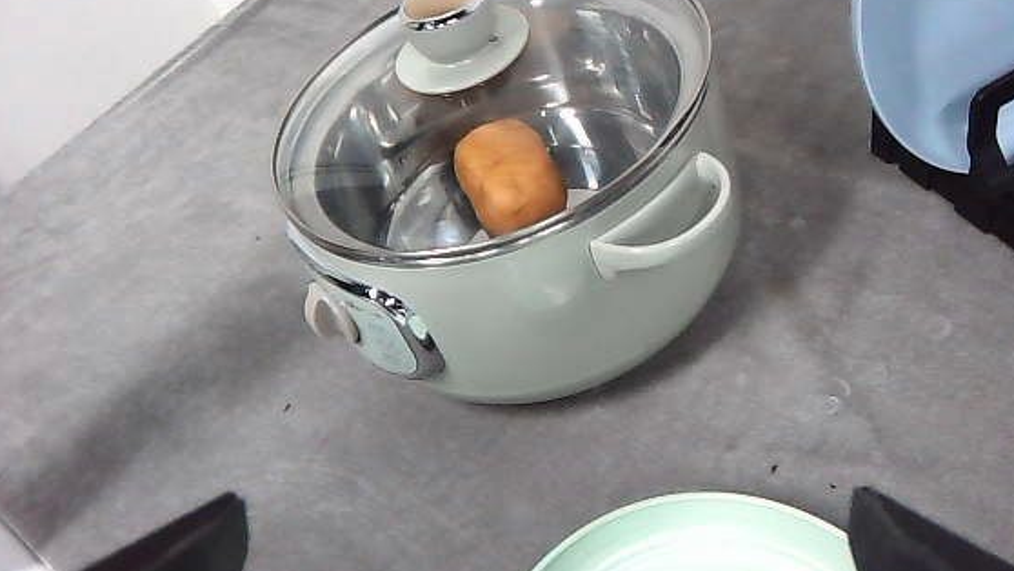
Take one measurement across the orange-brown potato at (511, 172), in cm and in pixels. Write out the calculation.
True size: about 5.1 cm
Opposite edges: (467, 195), (547, 155)
Size in pixels = sqrt((547 - 467)^2 + (195 - 155)^2) = 89 px
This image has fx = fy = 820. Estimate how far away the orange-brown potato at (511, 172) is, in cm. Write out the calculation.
Distance = focal length * true size / size in pixels = 820 * 5.1 / 89 = 47.0 cm
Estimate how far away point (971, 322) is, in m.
0.431
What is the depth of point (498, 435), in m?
0.466
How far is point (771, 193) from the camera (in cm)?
52.7
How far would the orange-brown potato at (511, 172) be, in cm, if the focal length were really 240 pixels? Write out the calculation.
Distance = focal length * true size / size in pixels = 240 * 5.1 / 89 = 13.8 cm
